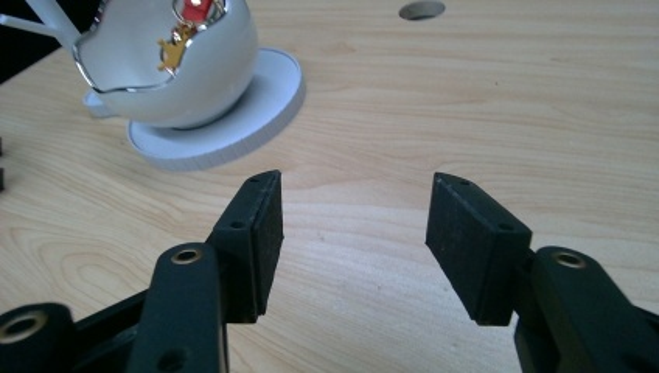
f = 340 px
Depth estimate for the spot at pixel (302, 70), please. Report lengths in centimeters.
33.8 cm

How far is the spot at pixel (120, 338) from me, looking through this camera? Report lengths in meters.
0.063 m

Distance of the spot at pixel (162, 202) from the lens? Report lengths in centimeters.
25.5 cm

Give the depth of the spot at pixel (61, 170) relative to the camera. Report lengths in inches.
12.3 in

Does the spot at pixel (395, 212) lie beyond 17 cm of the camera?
yes

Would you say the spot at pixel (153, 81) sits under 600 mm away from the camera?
yes

